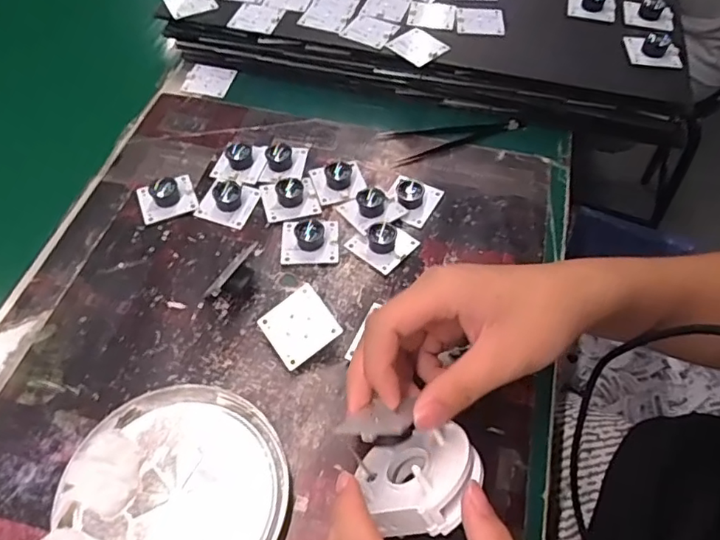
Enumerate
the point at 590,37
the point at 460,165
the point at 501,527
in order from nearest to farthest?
1. the point at 501,527
2. the point at 460,165
3. the point at 590,37

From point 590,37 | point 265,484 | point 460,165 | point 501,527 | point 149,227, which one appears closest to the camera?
point 501,527

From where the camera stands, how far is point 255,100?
57.1cm

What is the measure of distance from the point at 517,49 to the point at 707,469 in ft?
1.247

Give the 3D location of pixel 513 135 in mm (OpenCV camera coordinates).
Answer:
(140, -123, 514)

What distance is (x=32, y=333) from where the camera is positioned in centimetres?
39.3

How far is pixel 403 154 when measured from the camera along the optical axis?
1.627 ft

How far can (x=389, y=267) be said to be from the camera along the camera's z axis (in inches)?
16.67

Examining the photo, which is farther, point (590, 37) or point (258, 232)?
point (590, 37)

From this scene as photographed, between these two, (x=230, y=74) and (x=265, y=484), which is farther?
(x=230, y=74)

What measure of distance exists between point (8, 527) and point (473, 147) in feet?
1.431

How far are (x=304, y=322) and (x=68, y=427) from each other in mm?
161

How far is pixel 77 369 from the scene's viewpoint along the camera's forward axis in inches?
14.91

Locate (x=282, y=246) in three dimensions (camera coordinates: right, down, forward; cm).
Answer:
(-6.0, -1.9, 43.7)

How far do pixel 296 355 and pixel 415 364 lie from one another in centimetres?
8.1

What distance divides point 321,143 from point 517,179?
0.572ft

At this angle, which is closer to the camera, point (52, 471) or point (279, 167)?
point (52, 471)

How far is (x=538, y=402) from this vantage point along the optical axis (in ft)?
1.213

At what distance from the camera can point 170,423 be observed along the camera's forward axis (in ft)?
1.172

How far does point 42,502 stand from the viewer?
32.8 cm

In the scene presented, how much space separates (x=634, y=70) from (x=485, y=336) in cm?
34.3

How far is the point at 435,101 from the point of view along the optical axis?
0.531 meters

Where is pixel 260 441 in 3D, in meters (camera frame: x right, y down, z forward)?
(-0.062, 0.107, 0.350)
